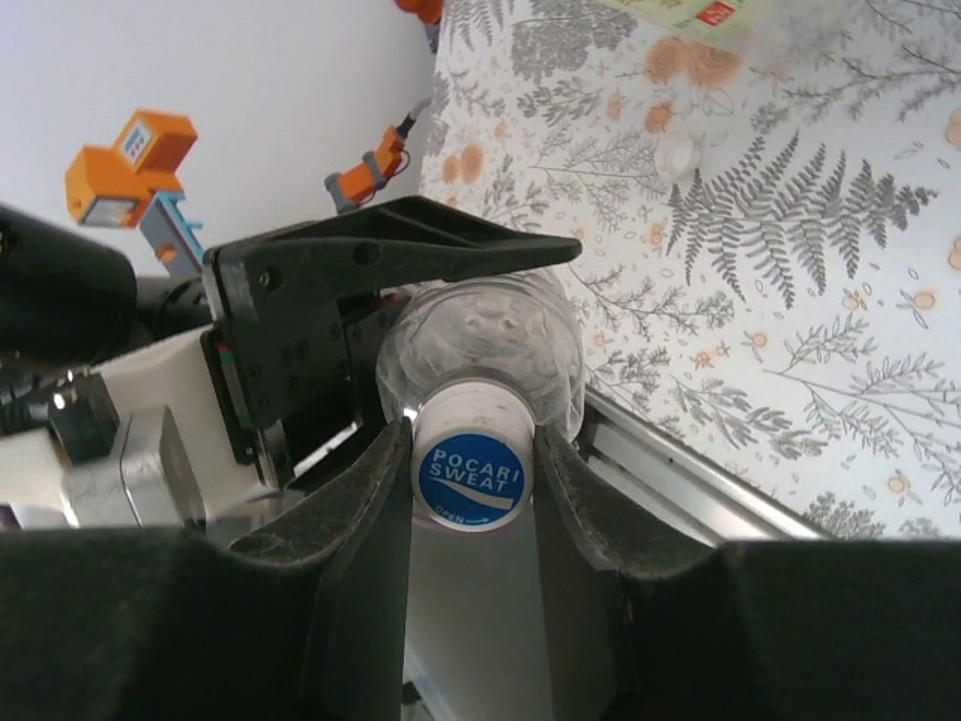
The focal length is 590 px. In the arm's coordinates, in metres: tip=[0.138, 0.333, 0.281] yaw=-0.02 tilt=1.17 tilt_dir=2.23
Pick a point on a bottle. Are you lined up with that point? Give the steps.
Bottle: pixel (505, 386)
Going straight down, the gripper lands at: (918, 378)
Offset right in the image ≈ 0.003 m
Offset up in the image ≈ 0.012 m
Image right, in the arm's axes = (cos(yaw), sin(yaw)) = (cos(-0.02), sin(-0.02)) = (1.000, -0.020)
Image up, in the arm's axes = (-sin(yaw), cos(yaw)) = (0.020, 1.000)
Move = offset right × image right + offset up × image up = 0.003 × (1.000, -0.020) + 0.012 × (0.020, 1.000) = (0.003, 0.012) m
New position = tip + move = (0.138, 0.333) + (0.003, 0.012) = (0.141, 0.345) m
Distance to move = √(0.003² + 0.012²) = 0.012 m
Lined up (within 0.02 m)? 0.012 < 0.02, so yes
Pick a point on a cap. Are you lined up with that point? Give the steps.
Cap: pixel (472, 466)
Going straight down, the gripper lands at: (918, 378)
Offset right in the image ≈ 0.032 m (measured in the arm's xy plane; from this camera angle, the point appears left of the landing spot)
Offset up in the image ≈ 0.002 m
Image right, in the arm's axes = (cos(yaw), sin(yaw)) = (cos(-0.02), sin(-0.02)) = (1.000, -0.020)
Image up, in the arm's axes = (-sin(yaw), cos(yaw)) = (0.020, 1.000)
Move = offset right × image right + offset up × image up = 0.032 × (1.000, -0.020) + 0.002 × (0.020, 1.000) = (0.032, 0.001) m
New position = tip + move = (0.138, 0.333) + (0.032, 0.001) = (0.170, 0.334) m
Distance to move = √(0.032² + 0.001²) = 0.032 m
Lined up (within 0.02 m)? 0.032 ≥ 0.02, so no
